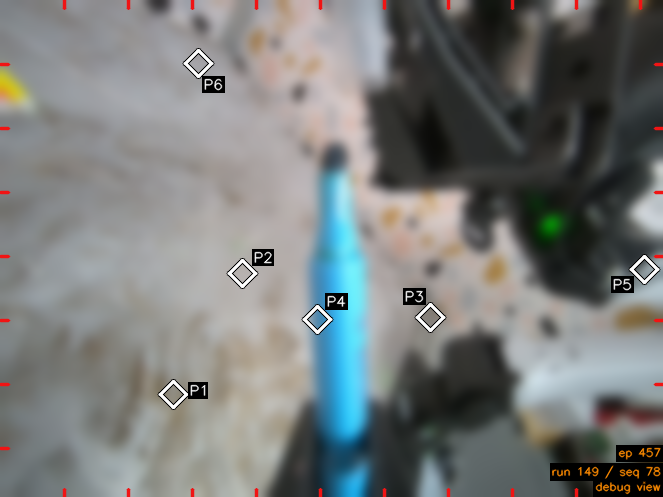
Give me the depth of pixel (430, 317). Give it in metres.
0.605 m
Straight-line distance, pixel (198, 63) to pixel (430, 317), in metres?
0.656 m
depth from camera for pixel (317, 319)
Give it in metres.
0.064 m
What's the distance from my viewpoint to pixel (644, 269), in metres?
0.190 m
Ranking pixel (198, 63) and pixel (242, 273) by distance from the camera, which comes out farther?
pixel (198, 63)
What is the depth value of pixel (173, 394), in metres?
0.224 m
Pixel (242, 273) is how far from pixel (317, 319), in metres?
0.290 m
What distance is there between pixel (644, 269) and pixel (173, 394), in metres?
0.367 m
